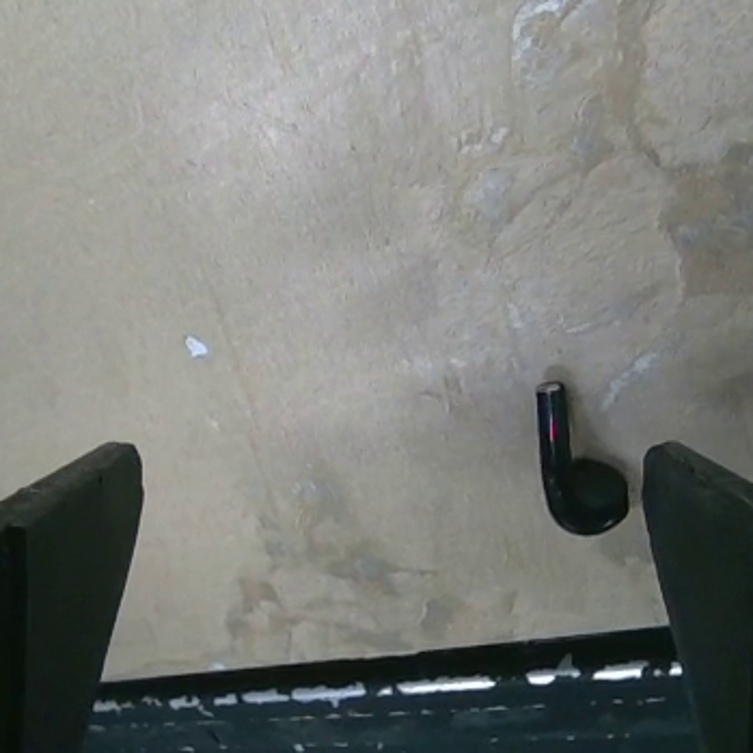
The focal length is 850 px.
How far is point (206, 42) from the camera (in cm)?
16.3
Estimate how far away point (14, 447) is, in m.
0.24
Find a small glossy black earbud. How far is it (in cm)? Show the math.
Pixel: (587, 493)
Edges: (537, 420), (607, 526)
Span in pixels = sqrt((607 - 537)**2 + (526 - 420)**2) = 127 px
Actual span ~ 2.6 cm
Distance from the camera = focal length * actual span / span in pixels = 850 * 2.6 / 127 = 17.4 cm
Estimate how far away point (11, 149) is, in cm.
19.3
